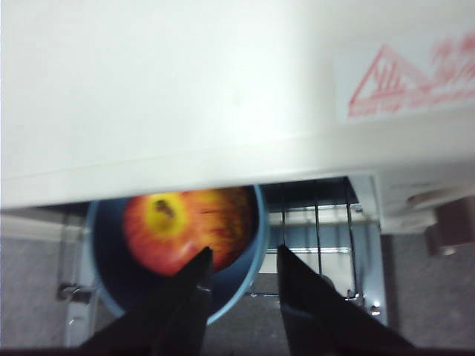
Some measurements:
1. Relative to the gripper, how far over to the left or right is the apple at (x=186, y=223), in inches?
left: 1.2 in
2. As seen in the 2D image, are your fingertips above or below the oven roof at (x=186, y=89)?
below
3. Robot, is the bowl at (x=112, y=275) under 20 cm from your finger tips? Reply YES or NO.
YES
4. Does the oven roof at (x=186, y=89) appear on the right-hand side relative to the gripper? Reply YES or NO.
NO
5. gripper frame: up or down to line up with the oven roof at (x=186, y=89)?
up
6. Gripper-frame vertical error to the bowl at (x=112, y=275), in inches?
down: 2.2 in
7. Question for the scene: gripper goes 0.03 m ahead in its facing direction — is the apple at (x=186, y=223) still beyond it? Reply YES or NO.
YES
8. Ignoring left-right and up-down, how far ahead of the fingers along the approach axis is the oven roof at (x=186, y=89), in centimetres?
1.4 cm
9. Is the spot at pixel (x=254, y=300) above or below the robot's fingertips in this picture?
below
